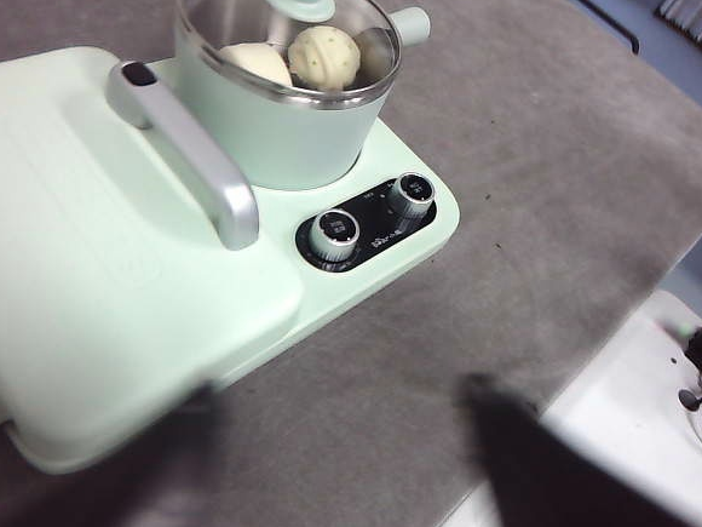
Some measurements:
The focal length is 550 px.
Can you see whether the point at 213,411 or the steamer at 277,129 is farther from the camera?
the steamer at 277,129
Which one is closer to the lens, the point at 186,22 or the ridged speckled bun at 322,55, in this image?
the point at 186,22
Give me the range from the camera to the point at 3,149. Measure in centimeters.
32.1 centimeters
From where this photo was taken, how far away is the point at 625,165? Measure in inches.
26.6 inches
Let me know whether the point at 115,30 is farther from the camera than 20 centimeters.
yes
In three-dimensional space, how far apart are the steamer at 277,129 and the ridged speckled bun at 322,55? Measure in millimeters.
87 millimeters
